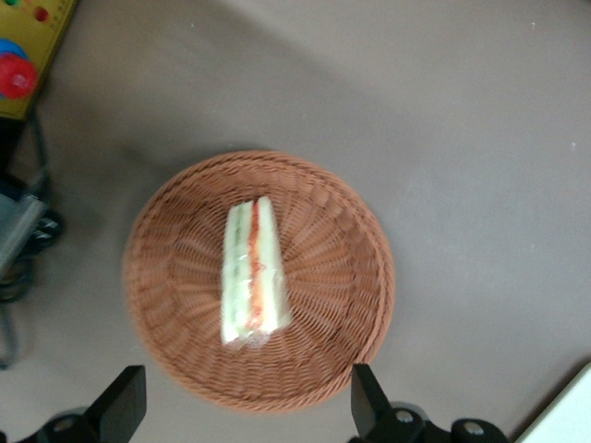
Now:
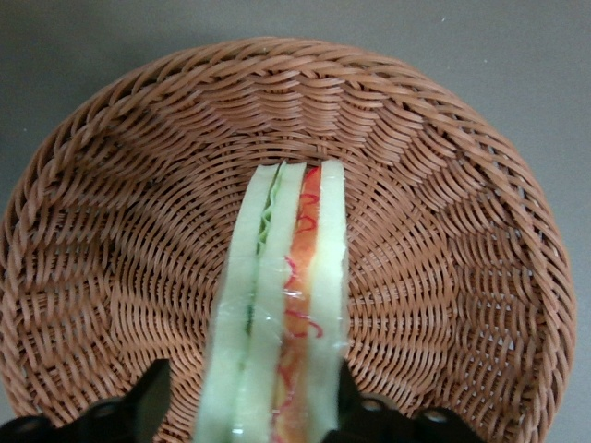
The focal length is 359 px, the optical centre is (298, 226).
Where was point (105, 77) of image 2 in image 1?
[149, 177]
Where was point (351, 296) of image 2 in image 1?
[292, 258]
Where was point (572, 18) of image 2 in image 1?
[367, 100]
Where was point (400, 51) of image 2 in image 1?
[289, 132]
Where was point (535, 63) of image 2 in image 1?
[356, 123]
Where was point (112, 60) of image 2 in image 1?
[151, 168]
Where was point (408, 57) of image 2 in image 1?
[294, 134]
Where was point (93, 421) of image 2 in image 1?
on the gripper
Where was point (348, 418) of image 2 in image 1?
on the gripper
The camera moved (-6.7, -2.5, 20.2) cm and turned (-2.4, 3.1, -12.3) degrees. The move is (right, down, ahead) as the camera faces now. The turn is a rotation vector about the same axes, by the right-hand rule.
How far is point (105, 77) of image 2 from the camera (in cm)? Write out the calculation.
In image 1: (149, 177)
Lens distortion: small
Without the rotation = (149, 177) rotated by (2.4, -3.1, 12.3) degrees = (141, 127)
Parallax in y = 127 - 77 = 50 px
Pixels from centre = 127 - 226 = -99 px
Depth = (focal length * move down - pixels from centre * move ahead) / parallax = (359 * (-2.5) - (-99) * 20.2) / 50 = (-897.5 - (-1999.8)) / 50 = 1102.3 / 50 = 22.0 cm
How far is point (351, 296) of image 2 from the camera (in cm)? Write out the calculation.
In image 1: (292, 258)
Lens distortion: small
Without the rotation = (292, 258) rotated by (2.4, -3.1, 12.3) degrees = (268, 239)
Parallax in x = 268 - 351 = -83 px
Pixels from centre = 268 - 298 = -30 px
Depth = (focal length * move right - pixels from centre * move ahead) / parallax = (359 * (-6.7) - (-30) * 20.2) / (-83) = (-2405.3 - (-606)) / (-83) = -1799.3 / (-83) = 21.7 cm
